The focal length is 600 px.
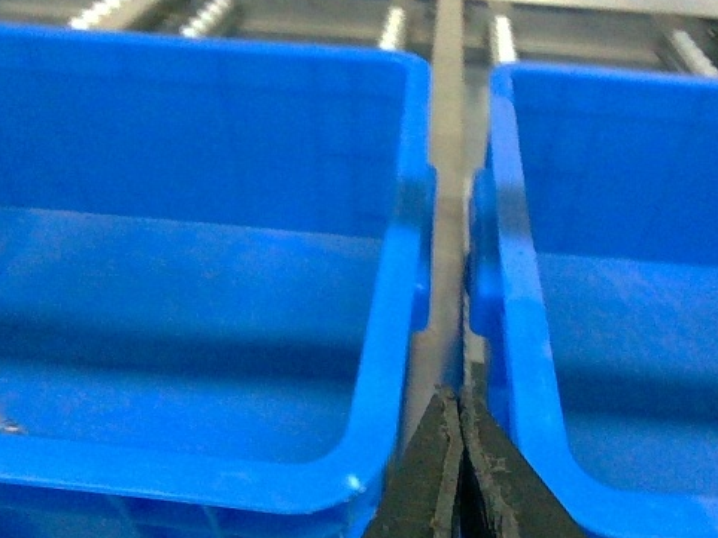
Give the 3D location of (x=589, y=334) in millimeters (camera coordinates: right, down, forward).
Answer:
(171, 49, 431)

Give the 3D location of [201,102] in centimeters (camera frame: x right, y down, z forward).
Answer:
(-11.2, -11.9, 43.3)

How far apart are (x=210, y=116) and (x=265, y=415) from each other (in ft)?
0.713

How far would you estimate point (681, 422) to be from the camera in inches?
15.06

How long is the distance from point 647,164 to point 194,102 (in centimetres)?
33.0

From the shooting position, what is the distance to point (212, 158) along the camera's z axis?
46.5cm

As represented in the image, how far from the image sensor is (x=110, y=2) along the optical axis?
3.206 ft

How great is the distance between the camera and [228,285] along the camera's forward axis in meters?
0.463

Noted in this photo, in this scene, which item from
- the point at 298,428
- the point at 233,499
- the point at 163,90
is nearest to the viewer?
the point at 233,499

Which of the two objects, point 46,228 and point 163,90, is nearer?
point 163,90

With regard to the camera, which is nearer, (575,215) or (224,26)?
(575,215)

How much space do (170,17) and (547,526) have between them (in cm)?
104.1

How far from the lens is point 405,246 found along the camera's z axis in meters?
0.253

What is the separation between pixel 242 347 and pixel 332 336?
0.064 meters

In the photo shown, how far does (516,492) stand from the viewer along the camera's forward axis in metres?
0.073

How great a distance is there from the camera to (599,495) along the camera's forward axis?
0.160 meters

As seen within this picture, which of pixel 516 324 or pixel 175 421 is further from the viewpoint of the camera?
pixel 175 421

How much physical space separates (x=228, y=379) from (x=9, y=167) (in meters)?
0.269

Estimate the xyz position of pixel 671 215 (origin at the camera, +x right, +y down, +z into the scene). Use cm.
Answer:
(24.2, -4.2, 44.6)

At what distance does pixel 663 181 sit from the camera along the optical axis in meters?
0.428

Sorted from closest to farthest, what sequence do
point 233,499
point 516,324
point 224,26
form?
point 233,499 < point 516,324 < point 224,26

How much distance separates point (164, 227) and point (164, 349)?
12.8 centimetres

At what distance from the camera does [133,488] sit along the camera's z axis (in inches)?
6.53
